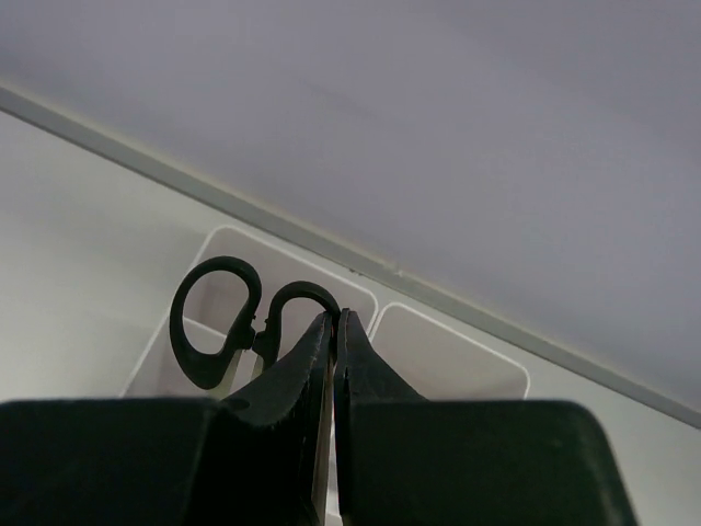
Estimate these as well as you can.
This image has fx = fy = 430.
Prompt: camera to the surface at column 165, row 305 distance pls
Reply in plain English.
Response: Relative to the camera, the surface at column 165, row 305 sits at a depth of 0.328 m.

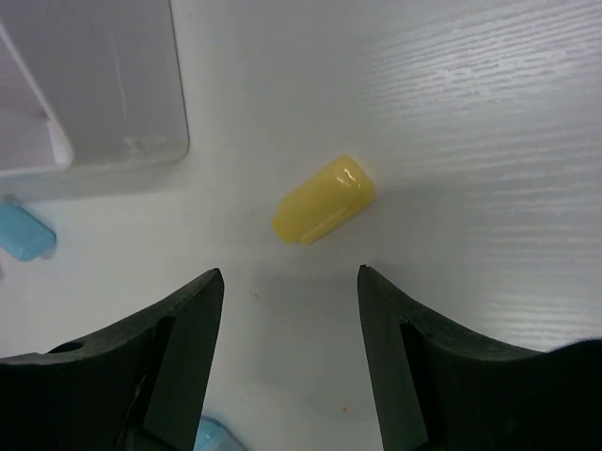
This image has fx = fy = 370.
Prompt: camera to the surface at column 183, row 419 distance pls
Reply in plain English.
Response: Relative to the camera, the surface at column 183, row 419 sits at a depth of 0.100 m.

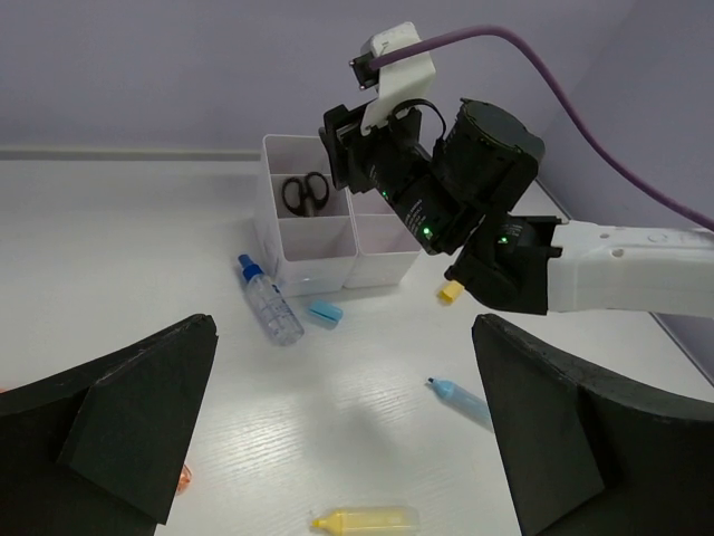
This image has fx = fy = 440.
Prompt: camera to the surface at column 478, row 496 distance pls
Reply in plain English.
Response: Relative to the camera, the surface at column 478, row 496 sits at a depth of 0.452 m.

